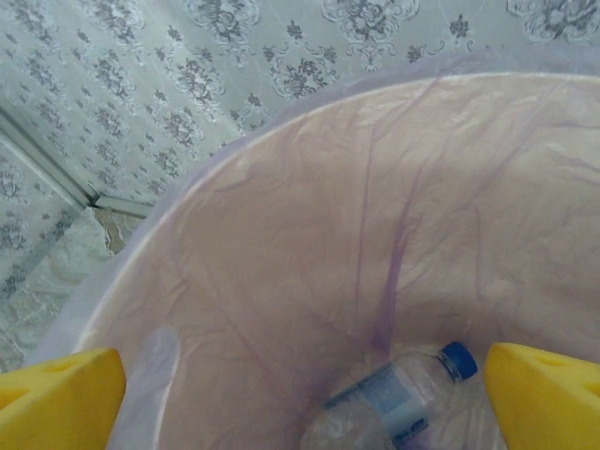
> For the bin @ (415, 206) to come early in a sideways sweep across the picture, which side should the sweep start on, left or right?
right
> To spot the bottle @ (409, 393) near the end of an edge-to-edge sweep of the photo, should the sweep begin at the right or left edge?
left
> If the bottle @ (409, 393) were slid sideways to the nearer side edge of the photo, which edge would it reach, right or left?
right
